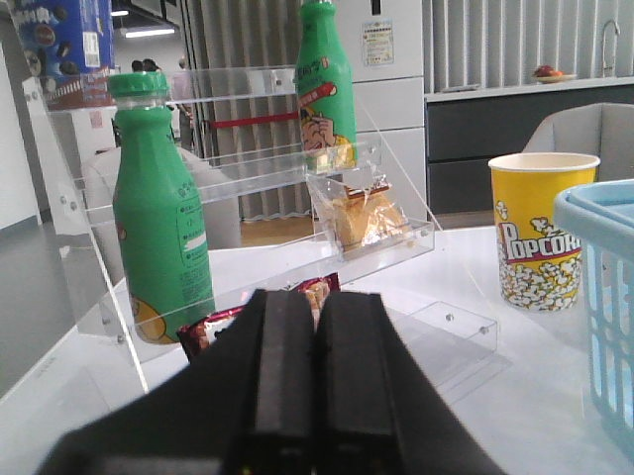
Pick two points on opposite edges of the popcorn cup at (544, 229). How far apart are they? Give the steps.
Actual size ≈ 20.3 cm
Edges: (544, 152), (544, 312)
Size in the image = 312 - 152 = 160 px
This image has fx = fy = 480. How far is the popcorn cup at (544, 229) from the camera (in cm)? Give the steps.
Depth = focal length × actual size / size in the image = 480 × 20.3 / 160 = 60.9 cm
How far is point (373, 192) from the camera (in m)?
0.507
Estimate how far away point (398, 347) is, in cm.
9.2
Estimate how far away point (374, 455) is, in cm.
7.0
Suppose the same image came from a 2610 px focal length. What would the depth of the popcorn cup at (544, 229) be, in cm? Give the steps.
Depth = focal length × actual size / size in the image = 2610 × 20.3 / 160 = 331.1 cm
